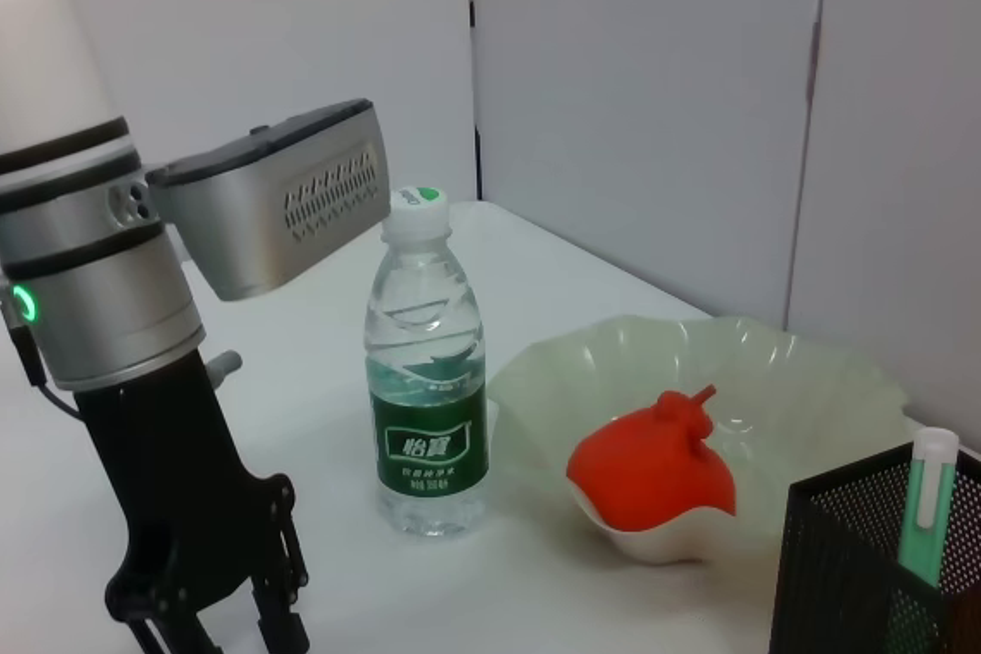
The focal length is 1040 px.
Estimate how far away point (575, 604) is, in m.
0.492
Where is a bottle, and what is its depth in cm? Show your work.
Pixel: (424, 329)
Endpoints: (415, 187), (436, 536)
Size in pixels = √((436 - 415)² + (536 - 187)²) = 350 px
True size ≈ 18.0 cm
Distance from the camera = focal length × true size / size in pixels = 1040 × 18.0 / 350 = 53.5 cm
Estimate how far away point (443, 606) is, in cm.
49.6
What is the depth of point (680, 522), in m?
0.460
